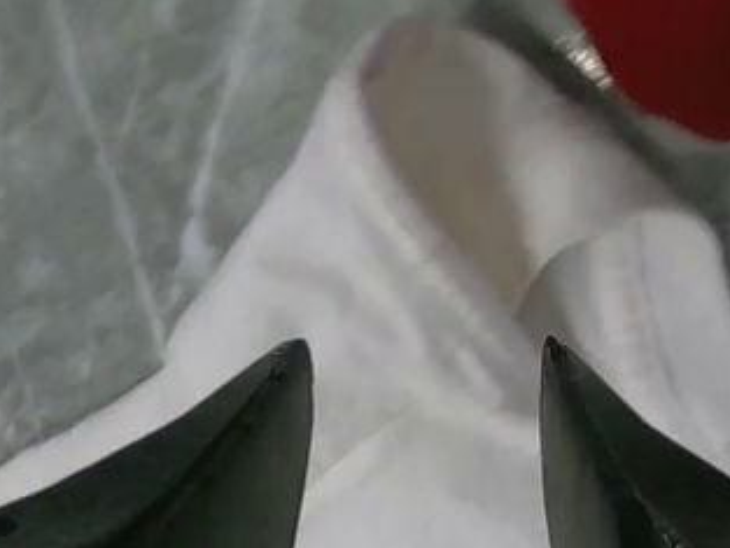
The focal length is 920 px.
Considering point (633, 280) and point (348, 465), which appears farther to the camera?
point (348, 465)

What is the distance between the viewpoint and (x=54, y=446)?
337mm

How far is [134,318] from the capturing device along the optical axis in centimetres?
29.4

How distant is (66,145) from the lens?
286mm

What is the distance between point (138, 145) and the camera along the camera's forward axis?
0.879 ft

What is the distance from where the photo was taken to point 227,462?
100 millimetres

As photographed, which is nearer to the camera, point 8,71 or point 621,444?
point 621,444

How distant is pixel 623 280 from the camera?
191 millimetres

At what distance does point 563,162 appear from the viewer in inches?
7.04

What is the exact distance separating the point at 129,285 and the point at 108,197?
0.093ft

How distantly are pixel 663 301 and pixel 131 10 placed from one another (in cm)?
16.1

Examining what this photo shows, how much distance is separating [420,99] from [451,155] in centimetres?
1.3

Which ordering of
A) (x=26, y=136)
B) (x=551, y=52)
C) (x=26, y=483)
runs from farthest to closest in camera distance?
(x=26, y=483), (x=26, y=136), (x=551, y=52)

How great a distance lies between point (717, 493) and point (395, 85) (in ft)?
0.38

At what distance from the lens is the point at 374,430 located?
233mm

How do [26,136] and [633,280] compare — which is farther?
[26,136]

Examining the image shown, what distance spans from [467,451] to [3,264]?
0.18 m

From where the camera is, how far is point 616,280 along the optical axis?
19.1 centimetres

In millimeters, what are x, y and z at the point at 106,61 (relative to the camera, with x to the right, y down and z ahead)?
(-72, -60, 264)

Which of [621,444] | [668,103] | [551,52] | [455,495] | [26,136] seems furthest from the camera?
[26,136]

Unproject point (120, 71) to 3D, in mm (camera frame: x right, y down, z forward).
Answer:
(-68, -57, 263)

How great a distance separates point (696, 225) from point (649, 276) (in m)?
0.02

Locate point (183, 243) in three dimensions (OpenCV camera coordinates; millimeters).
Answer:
(-52, -9, 271)
